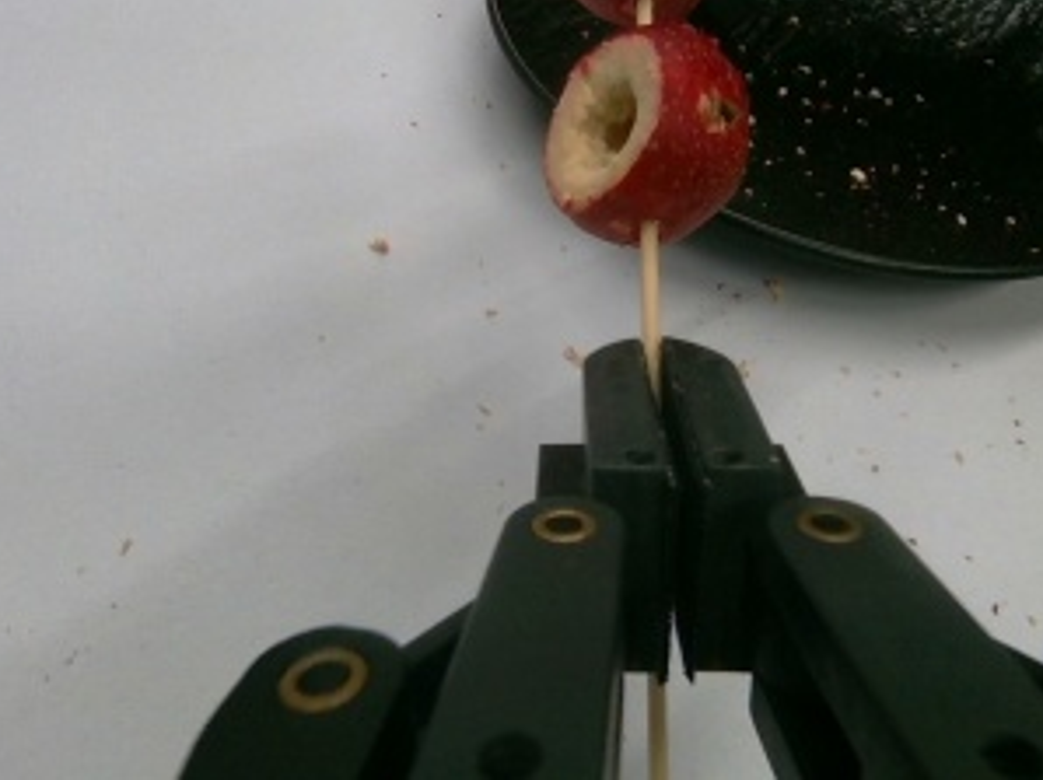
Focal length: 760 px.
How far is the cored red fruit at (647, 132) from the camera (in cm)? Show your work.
True span ≈ 2.2 cm
Opposite edges: (647, 29), (647, 218)
Span in the image = 218 − 29 = 189 px
Depth = focal length × true span ÷ span in the image = 760 × 2.2 ÷ 189 = 8.8 cm
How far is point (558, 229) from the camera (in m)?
0.194
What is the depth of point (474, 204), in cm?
19.5
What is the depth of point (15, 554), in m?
0.129
